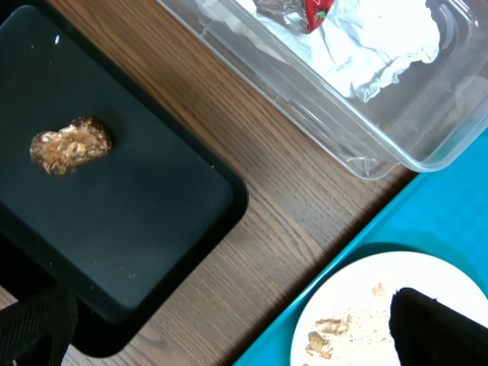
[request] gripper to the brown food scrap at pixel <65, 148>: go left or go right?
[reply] left
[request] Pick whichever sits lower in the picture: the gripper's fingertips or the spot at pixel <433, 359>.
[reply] the spot at pixel <433, 359>
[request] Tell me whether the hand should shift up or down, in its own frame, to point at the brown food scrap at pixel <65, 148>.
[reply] down
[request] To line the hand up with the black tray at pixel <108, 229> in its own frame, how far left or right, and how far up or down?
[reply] left by 11.4 centimetres, down by 9.5 centimetres
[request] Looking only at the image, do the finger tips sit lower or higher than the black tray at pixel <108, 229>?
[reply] lower
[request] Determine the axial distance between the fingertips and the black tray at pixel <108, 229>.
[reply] 17.7 centimetres
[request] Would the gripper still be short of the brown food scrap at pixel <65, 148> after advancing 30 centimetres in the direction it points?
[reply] no
